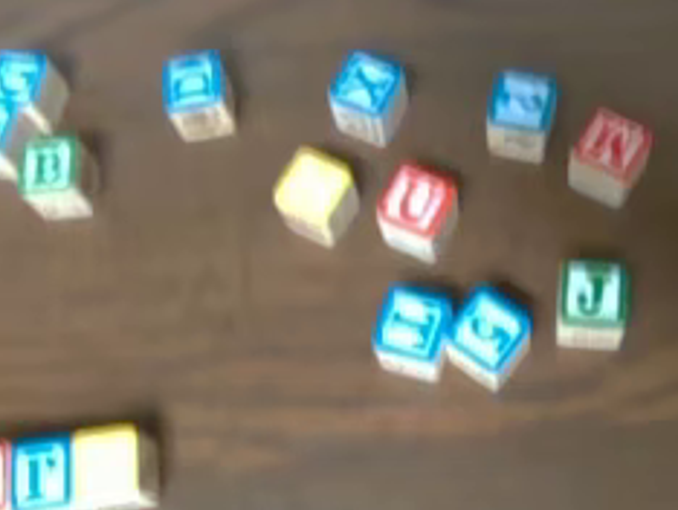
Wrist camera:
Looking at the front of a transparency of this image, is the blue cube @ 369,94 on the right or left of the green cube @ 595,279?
Left

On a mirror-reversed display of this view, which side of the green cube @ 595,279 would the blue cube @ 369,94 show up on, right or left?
Right

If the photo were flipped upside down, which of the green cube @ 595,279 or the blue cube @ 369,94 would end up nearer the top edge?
The green cube

